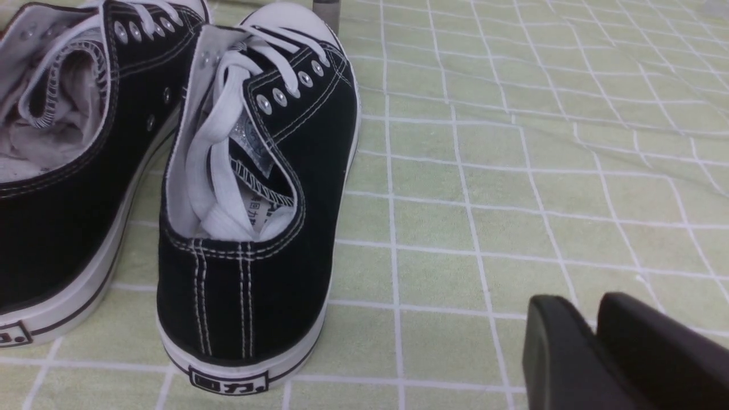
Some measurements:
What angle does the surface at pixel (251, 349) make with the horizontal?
around 89°
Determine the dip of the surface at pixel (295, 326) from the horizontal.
around 84°
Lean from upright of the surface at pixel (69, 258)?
around 8°
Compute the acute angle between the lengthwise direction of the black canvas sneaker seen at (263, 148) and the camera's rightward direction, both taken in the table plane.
around 89°
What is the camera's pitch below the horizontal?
around 43°
